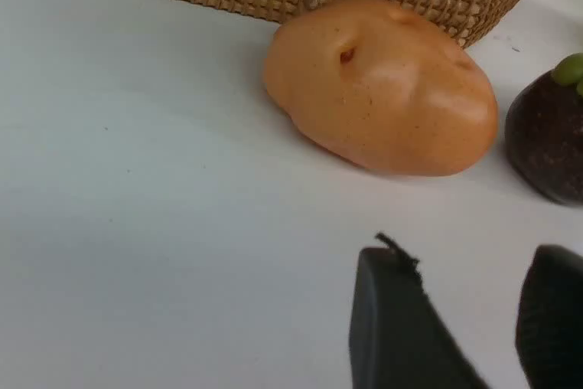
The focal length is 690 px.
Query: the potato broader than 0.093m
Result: No
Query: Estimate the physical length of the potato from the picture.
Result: About 0.092m
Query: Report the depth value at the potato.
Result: About 0.246m
